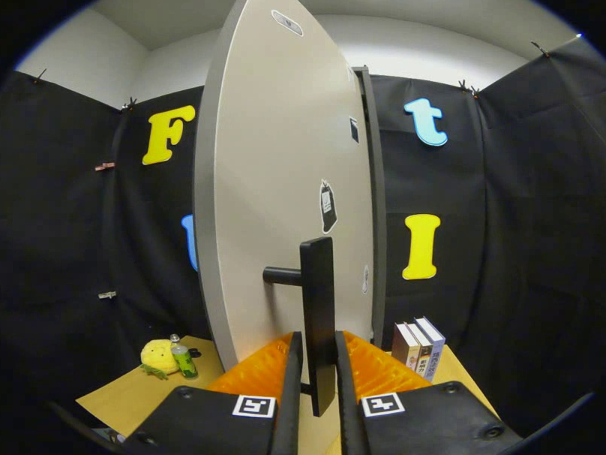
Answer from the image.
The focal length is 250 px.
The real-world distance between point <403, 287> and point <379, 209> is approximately 64.8 cm.
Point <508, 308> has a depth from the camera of 68.1 cm.
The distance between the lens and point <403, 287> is 90.9 cm.
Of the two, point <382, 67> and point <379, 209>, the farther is point <382, 67>.
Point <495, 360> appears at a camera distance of 65.5 cm.
